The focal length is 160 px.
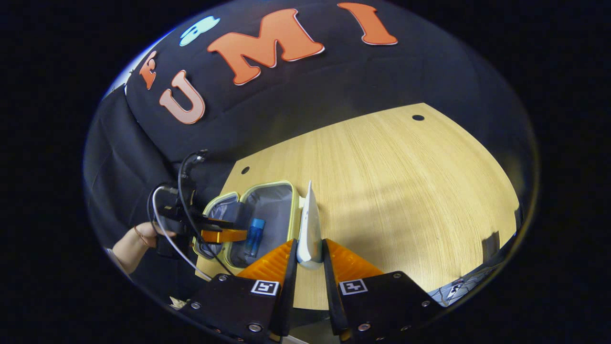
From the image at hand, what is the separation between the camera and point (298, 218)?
36.7 centimetres

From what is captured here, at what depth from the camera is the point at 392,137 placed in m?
0.47

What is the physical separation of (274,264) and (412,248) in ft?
0.96

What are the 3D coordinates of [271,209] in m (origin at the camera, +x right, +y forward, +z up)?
(-0.109, 0.472, -0.120)

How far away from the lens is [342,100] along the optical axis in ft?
1.80

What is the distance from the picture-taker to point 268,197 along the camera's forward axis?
50.0 centimetres

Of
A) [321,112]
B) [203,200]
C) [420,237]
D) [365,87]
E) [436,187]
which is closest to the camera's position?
[420,237]

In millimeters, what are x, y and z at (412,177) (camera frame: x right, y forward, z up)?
(283, 339, -5)

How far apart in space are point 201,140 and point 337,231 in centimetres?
82.3

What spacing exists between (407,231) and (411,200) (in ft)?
0.29

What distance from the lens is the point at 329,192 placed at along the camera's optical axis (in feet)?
1.44

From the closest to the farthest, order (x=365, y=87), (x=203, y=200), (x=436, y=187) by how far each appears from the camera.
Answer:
(x=436, y=187)
(x=365, y=87)
(x=203, y=200)

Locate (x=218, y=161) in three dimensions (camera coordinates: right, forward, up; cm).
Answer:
(-53.9, 83.8, 10.3)

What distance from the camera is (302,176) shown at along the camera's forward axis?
53.9 cm

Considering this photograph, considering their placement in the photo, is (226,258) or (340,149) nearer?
(226,258)

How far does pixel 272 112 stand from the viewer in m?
0.59

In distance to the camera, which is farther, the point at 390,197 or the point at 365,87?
the point at 365,87

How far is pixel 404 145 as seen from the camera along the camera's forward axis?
0.42 meters

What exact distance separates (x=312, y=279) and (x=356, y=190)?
0.28 meters

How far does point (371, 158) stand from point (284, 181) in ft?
0.92

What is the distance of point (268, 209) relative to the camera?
1.570 feet

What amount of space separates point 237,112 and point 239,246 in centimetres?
59.5
